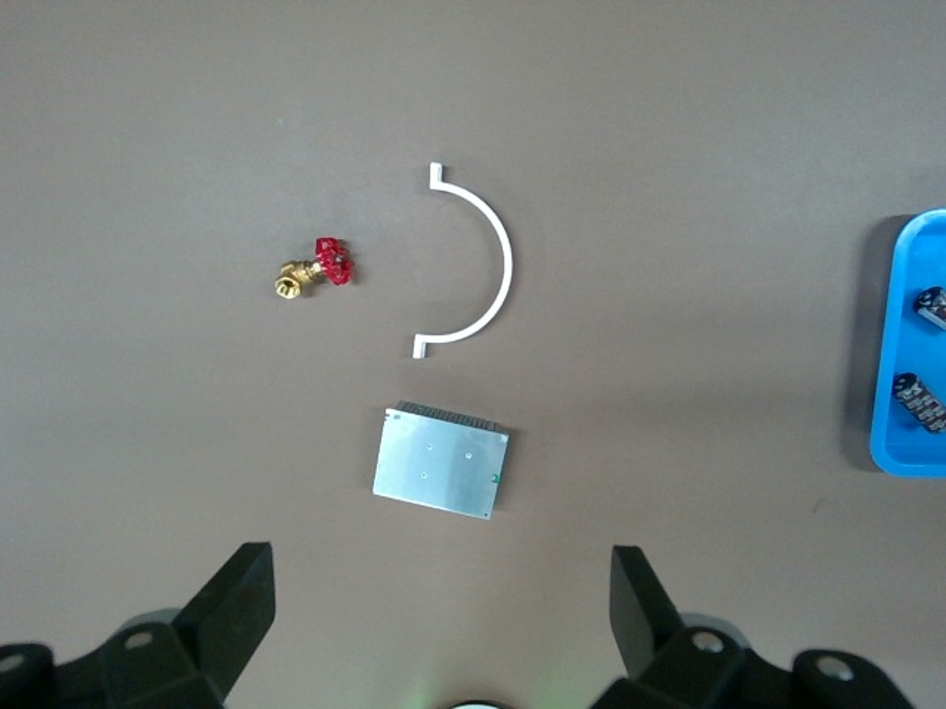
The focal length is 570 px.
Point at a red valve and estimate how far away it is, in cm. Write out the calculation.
Location: (330, 251)
Edge pixels: (325, 238), (342, 283)
Size in pixels = √((342 - 325)² + (283 - 238)²) = 48 px
Actual size ≈ 4.7 cm
Depth = focal length × actual size / size in pixels = 570 × 4.7 / 48 = 55.8 cm
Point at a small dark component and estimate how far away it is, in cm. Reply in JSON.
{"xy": [911, 392], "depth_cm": 55.7}
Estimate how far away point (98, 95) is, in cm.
59.3
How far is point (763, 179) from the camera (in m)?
0.560
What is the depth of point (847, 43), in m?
0.531
